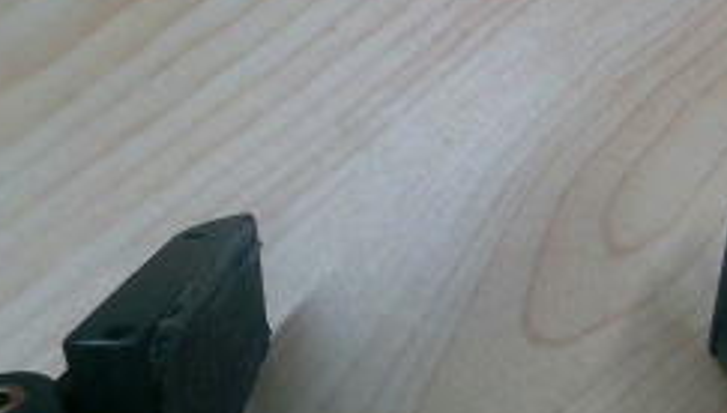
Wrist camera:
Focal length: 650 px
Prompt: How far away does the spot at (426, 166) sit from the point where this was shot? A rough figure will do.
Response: About 5 inches.

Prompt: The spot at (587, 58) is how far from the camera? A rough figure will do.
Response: About 5 inches.

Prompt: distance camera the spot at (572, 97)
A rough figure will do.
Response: About 5 inches.

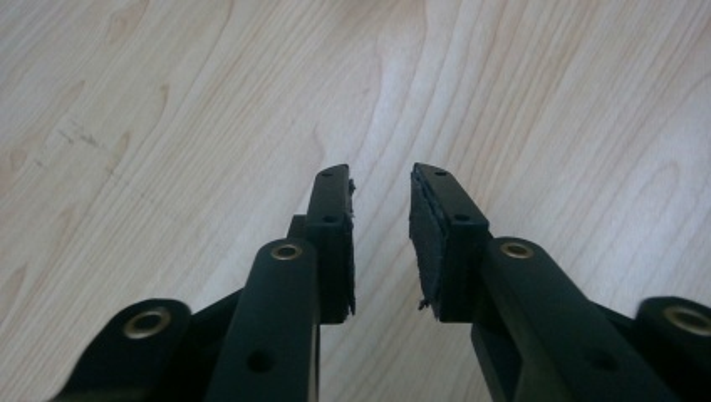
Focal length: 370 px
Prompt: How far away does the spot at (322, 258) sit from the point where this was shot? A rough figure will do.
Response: About 3 inches.

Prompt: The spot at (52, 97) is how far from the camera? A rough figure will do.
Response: About 9 inches.

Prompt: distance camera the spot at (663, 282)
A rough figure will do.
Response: About 5 inches.

